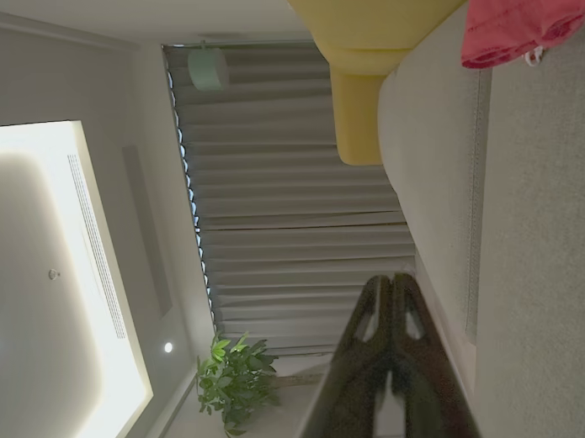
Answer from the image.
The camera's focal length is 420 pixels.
what depth is point (161, 194) at
Use metres. Format: JSON
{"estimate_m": 4.0}
How far back from the lens is point (388, 50)? Use metres. Format: JSON
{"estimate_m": 1.5}
In this picture, how far from the camera is point (243, 250)? Use metres. Format: JSON
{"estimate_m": 4.1}
Which is nearest the camera out of point (311, 259) and point (18, 424)? Format: JSON
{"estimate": "point (18, 424)"}
How far off is point (512, 2) from whoever took this picture? Use metres. Format: JSON
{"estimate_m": 0.2}
